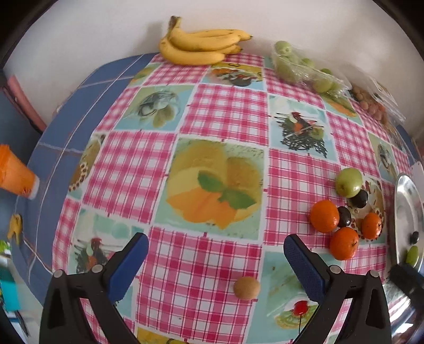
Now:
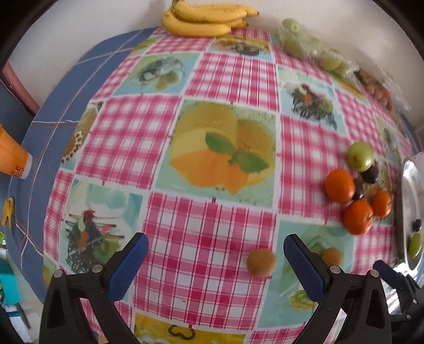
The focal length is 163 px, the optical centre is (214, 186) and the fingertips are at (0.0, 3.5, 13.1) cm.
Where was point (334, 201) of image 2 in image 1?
[319, 231]
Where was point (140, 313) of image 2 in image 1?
[141, 327]
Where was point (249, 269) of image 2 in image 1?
[237, 293]
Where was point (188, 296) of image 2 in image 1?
[183, 314]
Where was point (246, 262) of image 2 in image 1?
[234, 287]
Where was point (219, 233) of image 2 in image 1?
[210, 263]
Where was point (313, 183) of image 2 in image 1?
[298, 214]
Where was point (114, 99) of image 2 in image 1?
[115, 133]
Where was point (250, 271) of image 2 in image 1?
[237, 295]
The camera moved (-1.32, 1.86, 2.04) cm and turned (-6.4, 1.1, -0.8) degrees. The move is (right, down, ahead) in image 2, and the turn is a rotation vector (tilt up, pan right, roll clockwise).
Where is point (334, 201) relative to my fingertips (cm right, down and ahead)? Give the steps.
Match in image 1: (319, 231)
Lens distortion: too large to triangulate
Depth by eye ≈ 13.8 cm
Right of the camera ≈ 12.6 cm
Down from the camera ≈ 1.6 cm
Offset = (right, down, depth) − fingertips = (12.6, 1.6, 13.8) − (0.0, 3.5, 13.1) = (12.6, -1.9, 0.7) cm
Is that point where the fingertips would close? no
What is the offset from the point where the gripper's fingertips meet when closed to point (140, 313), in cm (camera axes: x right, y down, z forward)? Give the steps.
Match in image 1: (141, 327)
Lens distortion: too large to triangulate
Depth by eye ≈ 11.6 cm
Right of the camera ≈ -7.6 cm
Down from the camera ≈ 13.0 cm
Offset = (right, down, depth) − fingertips = (-7.6, 13.0, 11.6) − (0.0, 3.5, 13.1) = (-7.6, 9.5, -1.5) cm
Is that point where the fingertips would close? no
